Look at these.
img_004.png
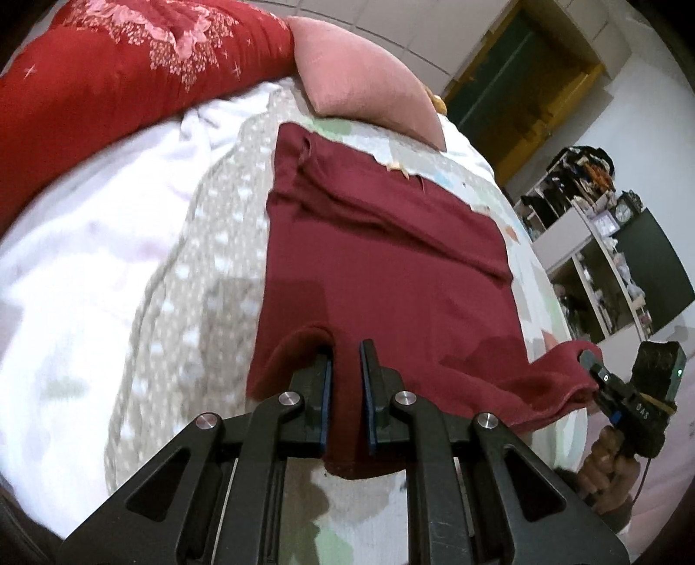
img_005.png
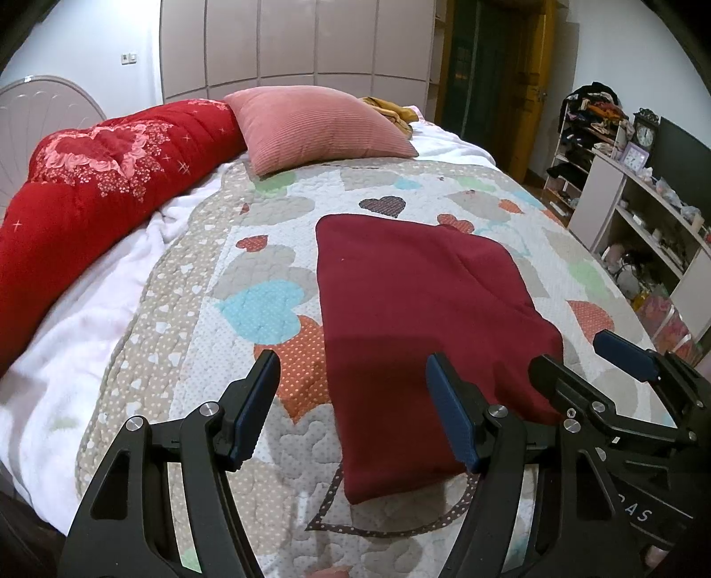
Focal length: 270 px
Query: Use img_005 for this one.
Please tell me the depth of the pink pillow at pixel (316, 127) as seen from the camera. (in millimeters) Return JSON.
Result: {"result_mm": 456}
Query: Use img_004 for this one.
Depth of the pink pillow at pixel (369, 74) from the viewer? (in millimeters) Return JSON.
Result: {"result_mm": 399}
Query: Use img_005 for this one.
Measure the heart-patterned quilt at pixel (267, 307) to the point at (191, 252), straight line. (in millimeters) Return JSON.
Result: {"result_mm": 150}
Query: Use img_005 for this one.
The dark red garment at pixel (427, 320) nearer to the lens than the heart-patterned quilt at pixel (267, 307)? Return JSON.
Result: {"result": true}
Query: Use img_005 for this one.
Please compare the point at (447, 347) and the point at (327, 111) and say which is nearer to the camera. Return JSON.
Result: {"result": "point at (447, 347)"}
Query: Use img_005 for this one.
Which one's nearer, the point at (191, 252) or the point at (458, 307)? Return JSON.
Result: {"result": "point at (458, 307)"}
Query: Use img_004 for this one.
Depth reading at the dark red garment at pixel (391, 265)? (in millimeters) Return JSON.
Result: {"result_mm": 278}
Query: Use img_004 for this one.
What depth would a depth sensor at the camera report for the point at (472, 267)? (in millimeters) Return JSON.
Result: {"result_mm": 343}
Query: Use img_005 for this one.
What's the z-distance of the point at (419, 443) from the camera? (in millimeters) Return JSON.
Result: {"result_mm": 140}
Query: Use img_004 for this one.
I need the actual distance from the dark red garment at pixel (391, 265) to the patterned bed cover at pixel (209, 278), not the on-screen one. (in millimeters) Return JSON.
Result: {"result_mm": 179}
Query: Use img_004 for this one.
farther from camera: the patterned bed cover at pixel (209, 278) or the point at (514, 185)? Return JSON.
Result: {"result": "point at (514, 185)"}
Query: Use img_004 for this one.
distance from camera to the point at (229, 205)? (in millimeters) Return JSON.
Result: {"result_mm": 237}
